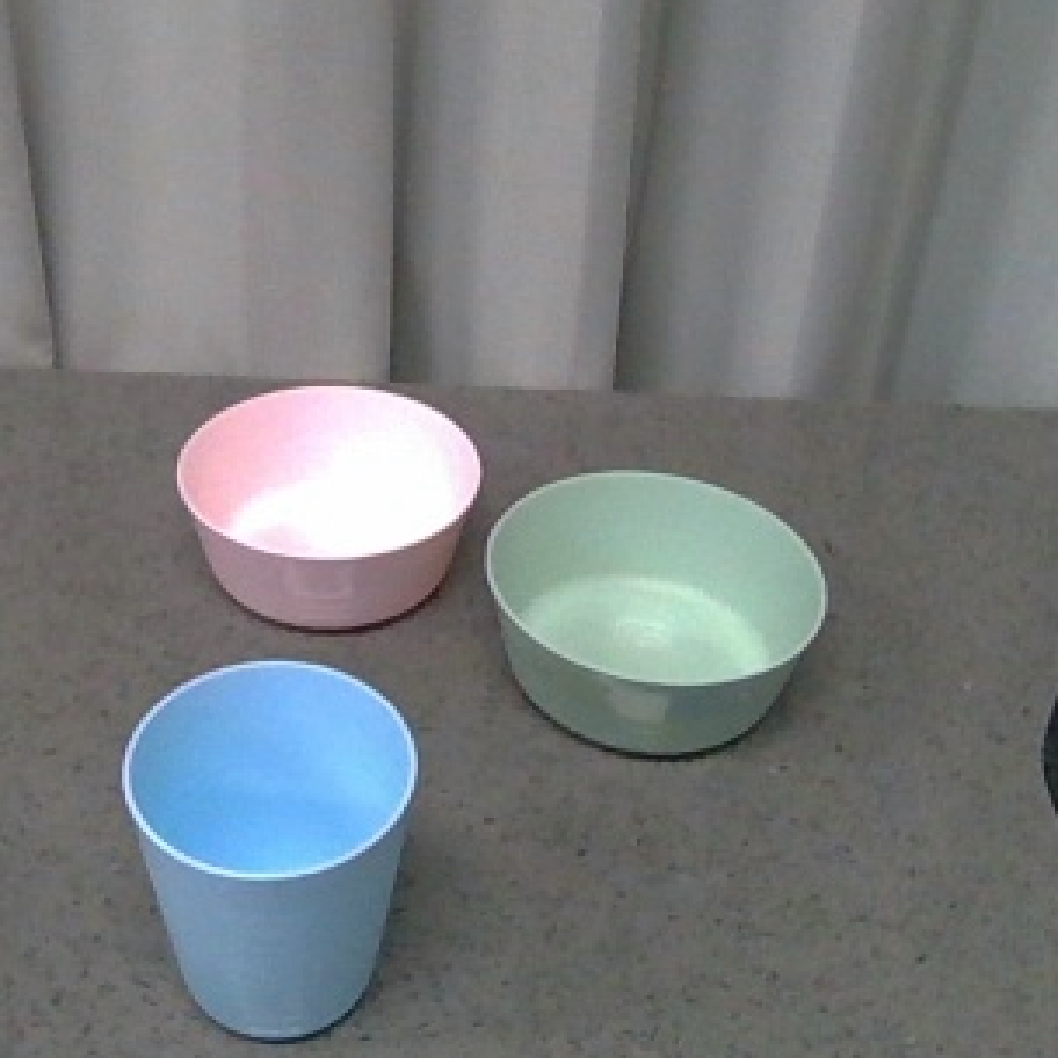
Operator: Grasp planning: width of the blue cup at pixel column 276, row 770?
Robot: approximately 71 millimetres
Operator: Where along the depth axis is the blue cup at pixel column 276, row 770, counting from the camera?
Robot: approximately 414 millimetres
